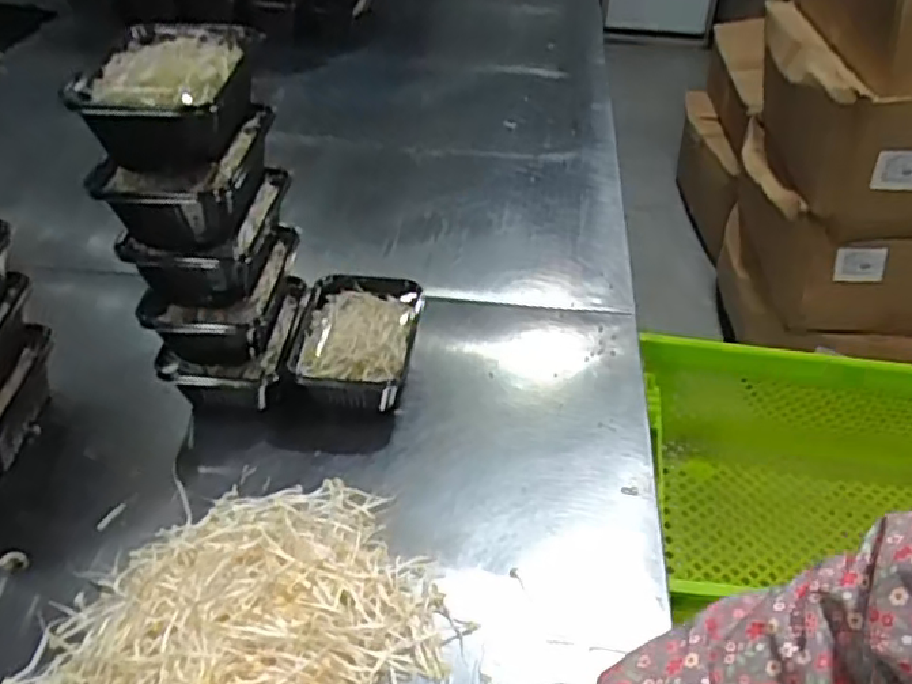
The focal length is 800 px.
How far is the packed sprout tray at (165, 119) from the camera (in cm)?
67.0
